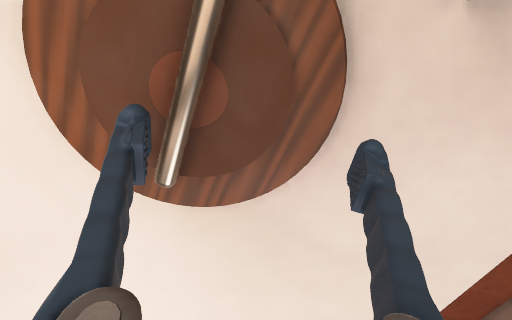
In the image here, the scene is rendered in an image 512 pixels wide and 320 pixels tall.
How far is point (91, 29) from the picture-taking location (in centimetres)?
17.9

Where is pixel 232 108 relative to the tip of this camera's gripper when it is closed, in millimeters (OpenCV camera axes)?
(-17, -28, 31)

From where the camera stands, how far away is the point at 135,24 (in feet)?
0.58

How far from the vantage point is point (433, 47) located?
0.689 ft

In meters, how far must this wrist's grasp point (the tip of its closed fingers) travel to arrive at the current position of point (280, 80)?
0.05

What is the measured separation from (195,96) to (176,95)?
0.01 m

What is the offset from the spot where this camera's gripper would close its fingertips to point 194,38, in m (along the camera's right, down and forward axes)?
(-0.036, -0.062, -0.010)

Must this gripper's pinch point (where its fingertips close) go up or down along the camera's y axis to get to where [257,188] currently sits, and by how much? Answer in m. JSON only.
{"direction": "down", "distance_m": 0.036}

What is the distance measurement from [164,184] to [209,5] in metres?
0.13

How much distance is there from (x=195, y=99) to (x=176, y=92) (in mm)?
13

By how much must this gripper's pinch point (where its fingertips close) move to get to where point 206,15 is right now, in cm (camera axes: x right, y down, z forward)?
(-2.8, -7.2, -1.7)

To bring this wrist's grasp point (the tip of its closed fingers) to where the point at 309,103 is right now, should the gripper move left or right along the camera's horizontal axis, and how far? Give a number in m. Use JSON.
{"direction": "right", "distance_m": 0.041}

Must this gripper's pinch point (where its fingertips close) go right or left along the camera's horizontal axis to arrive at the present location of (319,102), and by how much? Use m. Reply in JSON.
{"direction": "right", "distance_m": 0.049}

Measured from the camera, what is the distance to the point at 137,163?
0.14m

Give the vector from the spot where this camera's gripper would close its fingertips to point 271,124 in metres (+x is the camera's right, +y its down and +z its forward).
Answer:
(0.013, -0.017, 0.039)

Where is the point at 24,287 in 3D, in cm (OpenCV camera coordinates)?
(-29.2, 16.1, 35.3)

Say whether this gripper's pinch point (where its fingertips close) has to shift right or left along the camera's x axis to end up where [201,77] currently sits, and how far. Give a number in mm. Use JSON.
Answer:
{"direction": "left", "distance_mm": 34}

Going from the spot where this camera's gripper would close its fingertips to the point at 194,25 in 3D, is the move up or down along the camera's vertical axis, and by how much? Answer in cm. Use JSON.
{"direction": "up", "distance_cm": 6.8}

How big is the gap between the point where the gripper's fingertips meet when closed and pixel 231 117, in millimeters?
45

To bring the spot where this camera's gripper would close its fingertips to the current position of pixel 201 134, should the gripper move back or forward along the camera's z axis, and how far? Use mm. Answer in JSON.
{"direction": "forward", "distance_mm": 42}
